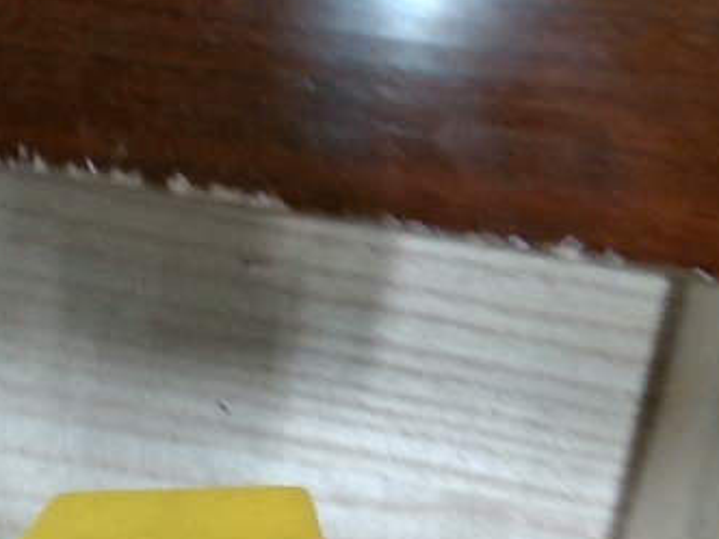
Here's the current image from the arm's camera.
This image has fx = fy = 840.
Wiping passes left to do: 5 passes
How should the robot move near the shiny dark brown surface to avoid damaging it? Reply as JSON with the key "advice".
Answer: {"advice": "Move slowly and avoid scraping the gripper along it, so the glossy finish isn't scratched."}
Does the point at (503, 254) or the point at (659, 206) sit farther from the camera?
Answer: The point at (503, 254) is the more distant one.
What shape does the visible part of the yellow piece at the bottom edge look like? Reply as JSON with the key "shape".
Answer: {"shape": "trapezoid"}
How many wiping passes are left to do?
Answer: There are 5 passes left to do.
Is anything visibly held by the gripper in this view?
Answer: No, nothing can be seen held by the gripper.
